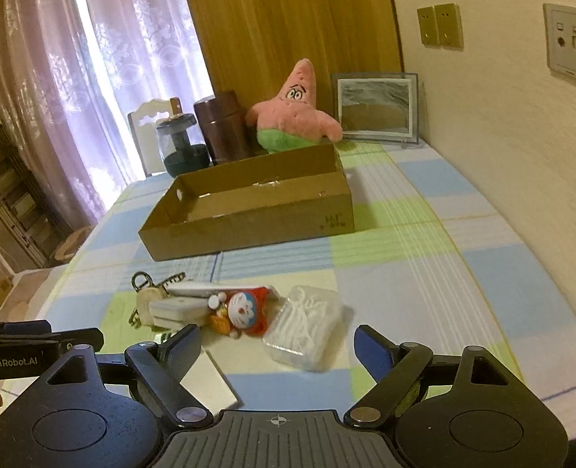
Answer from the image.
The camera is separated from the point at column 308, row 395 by 246 mm.
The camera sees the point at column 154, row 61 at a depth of 1304 mm.
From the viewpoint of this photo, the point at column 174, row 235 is 439 mm away.
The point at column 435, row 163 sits 560 mm from the camera.
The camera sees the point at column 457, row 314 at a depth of 279 mm.
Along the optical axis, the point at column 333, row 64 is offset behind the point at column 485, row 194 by 228 mm.
